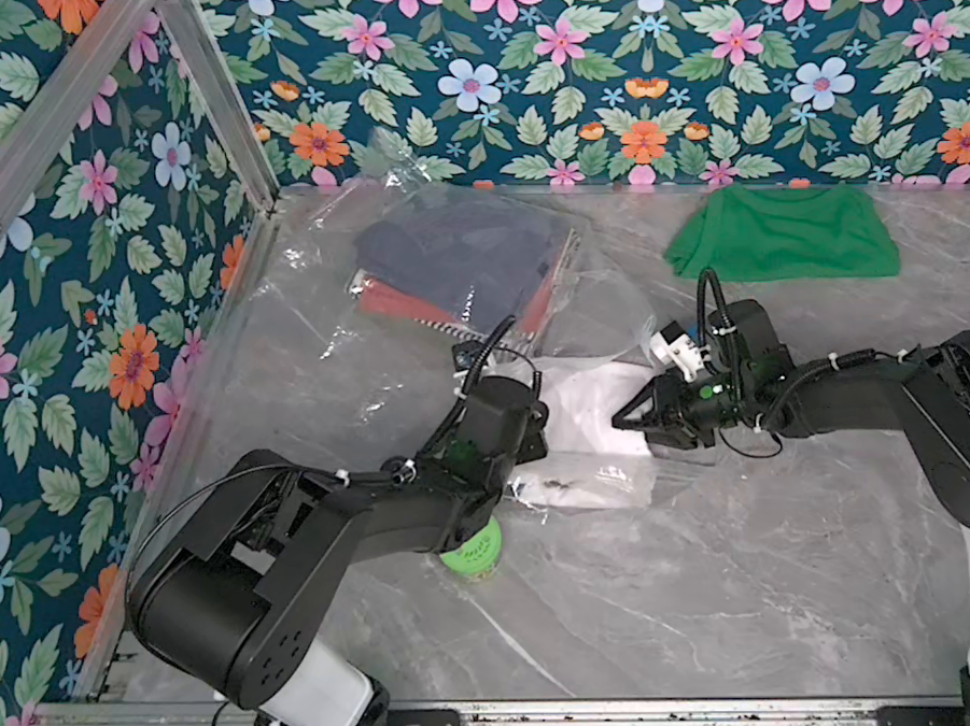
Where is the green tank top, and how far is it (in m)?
(739, 240), 1.131 m
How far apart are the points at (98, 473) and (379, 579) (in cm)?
34.1
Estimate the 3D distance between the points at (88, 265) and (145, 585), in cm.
54.4
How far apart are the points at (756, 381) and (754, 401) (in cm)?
2.6
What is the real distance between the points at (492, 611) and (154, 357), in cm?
52.9
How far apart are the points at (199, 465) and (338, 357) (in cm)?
20.3
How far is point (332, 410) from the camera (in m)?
0.993
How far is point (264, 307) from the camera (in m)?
1.089
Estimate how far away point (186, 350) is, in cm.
106.3
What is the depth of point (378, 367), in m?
1.030
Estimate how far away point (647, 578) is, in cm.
86.2
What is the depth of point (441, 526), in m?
0.652
